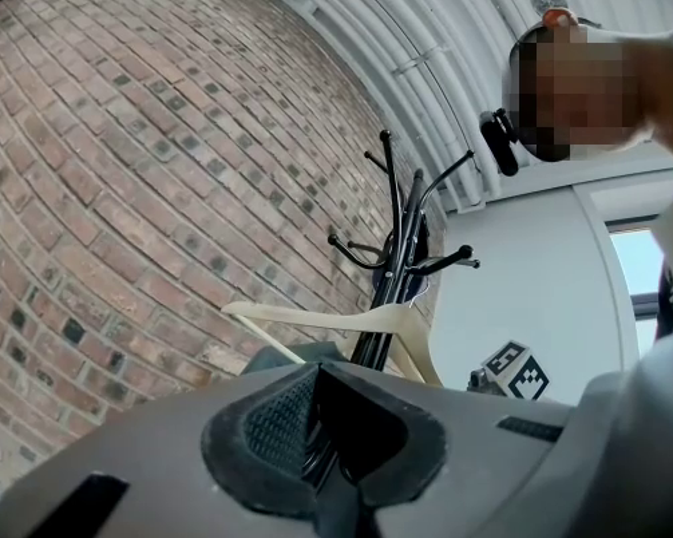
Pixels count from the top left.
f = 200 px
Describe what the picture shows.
A wrist or hand-held camera view shows a dark gripper in front of a pale hanger and a black coat stand, with a brick wall on the left and a person with a blurred face at the upper right.
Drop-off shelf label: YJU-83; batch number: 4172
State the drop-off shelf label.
The drop-off shelf label is YJU-83.
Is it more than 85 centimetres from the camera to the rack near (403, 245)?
no
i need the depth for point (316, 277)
roughly 60.4 centimetres
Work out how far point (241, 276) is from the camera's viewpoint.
roughly 44.5 centimetres
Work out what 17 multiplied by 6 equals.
102
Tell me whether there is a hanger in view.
Yes, there is a pale hanger in view.
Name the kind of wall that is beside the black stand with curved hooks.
A brick wall
